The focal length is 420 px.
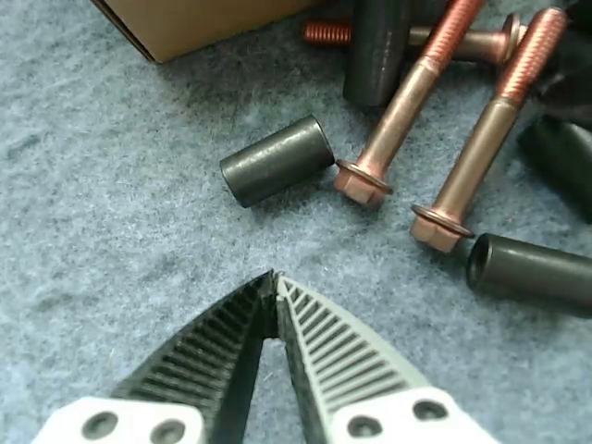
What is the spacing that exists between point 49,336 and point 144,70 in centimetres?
10.2

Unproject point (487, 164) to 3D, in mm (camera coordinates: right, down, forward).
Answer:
(56, -17, 122)

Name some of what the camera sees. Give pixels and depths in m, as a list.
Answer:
- bolts (406,96): 0.127 m
- sleeves (276,171): 0.130 m

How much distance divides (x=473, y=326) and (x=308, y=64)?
104mm

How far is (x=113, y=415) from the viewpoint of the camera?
0.243 ft

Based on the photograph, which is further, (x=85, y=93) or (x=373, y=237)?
(x=85, y=93)

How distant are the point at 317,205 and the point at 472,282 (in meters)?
0.05

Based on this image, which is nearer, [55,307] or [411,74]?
[411,74]

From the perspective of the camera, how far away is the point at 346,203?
141 millimetres

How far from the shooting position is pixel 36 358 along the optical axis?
0.484 feet

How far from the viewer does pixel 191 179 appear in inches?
5.87

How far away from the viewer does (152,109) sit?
155 millimetres

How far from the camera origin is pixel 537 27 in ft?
0.39

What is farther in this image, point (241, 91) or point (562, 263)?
point (241, 91)

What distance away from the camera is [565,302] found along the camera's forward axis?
11.7 centimetres

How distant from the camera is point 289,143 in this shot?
0.425ft

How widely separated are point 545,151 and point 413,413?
93 millimetres

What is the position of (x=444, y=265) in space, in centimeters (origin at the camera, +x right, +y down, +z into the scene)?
(4.8, 1.4, 13.5)
